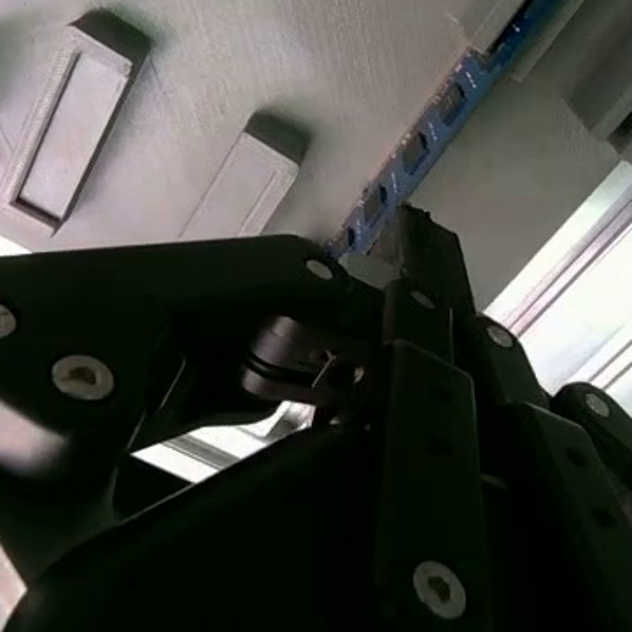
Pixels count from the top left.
Actual length of the grey fixture block at x=100, y=55, please. I need it in cm. Answer in a sentence. I'd say 5.9 centimeters.
What distance is the grey fixture block at x=100, y=55 from the camera at (cm)? Tell me briefly. 16.5 centimeters or so.
